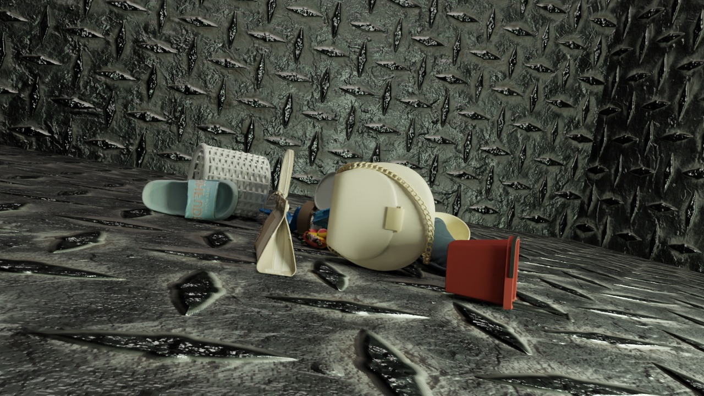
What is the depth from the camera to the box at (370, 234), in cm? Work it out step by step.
Edges: (326, 234), (426, 234)
True size across the line of sight ~ 23.4 cm
Apparent size = 426 - 326 = 100 px
Focal length ~ 500 px
Distance = focal length * true size / apparent size = 500 * 23.4 / 100 = 117.0 cm
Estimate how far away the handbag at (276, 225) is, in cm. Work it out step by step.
Edges: (287, 149), (290, 276)
True size across the line of sight ~ 21.7 cm
Apparent size = sqrt((290 - 287)**2 + (276 - 149)**2) = 127 px
Distance = focal length * true size / apparent size = 500 * 21.7 / 127 = 85.4 cm
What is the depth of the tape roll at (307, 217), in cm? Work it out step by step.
Edges: (309, 200), (301, 235)
True size across the line of sight ~ 8.8 cm
Apparent size = sqrt((309 - 301)**2 + (235 - 200)**2) = 36 px
Distance = focal length * true size / apparent size = 500 * 8.8 / 36 = 122.2 cm
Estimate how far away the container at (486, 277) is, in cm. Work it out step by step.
Edges: (445, 272), (517, 272)
True size across the line of sight ~ 12.5 cm
Apparent size = 517 - 445 = 72 px
Distance = focal length * true size / apparent size = 500 * 12.5 / 72 = 86.8 cm
